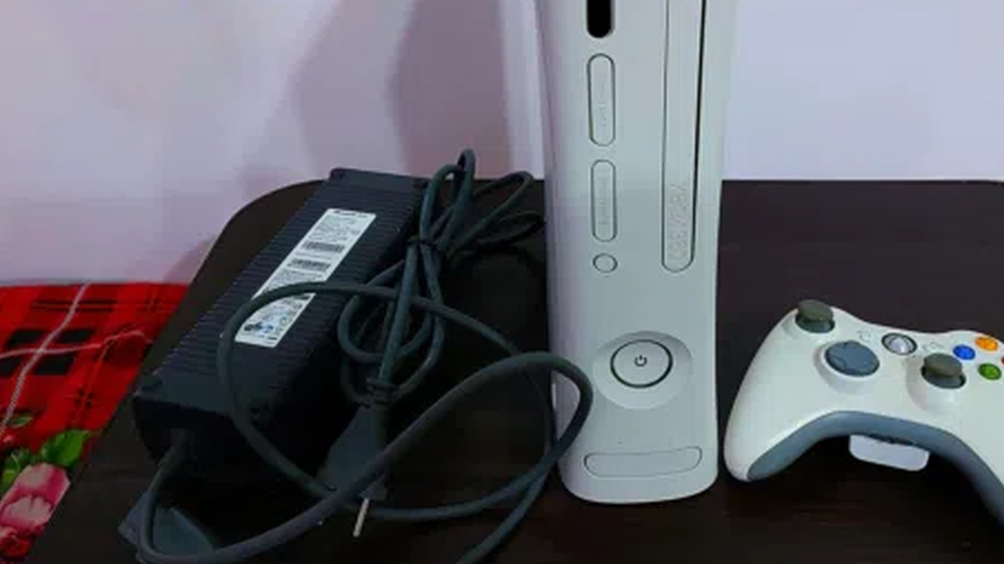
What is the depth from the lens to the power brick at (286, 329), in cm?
57.2
